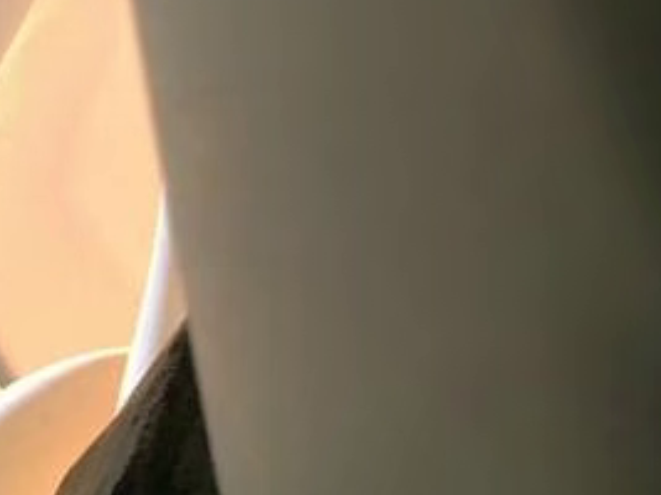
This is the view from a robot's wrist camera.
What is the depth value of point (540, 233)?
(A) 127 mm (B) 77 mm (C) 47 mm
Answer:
C
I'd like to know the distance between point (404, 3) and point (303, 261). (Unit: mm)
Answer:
15 mm
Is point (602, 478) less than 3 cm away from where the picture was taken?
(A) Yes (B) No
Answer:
B
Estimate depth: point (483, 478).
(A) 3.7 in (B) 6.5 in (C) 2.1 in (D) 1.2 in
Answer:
C
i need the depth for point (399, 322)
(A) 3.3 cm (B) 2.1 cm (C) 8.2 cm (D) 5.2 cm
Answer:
D
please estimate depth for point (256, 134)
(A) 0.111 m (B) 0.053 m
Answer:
B
